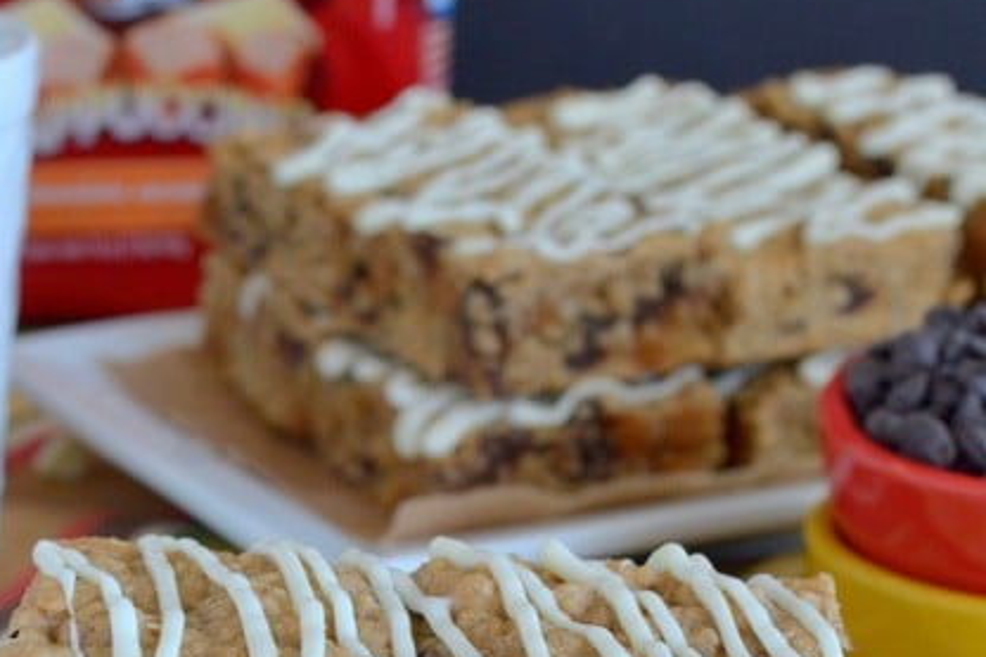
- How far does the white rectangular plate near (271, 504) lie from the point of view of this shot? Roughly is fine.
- 596 millimeters
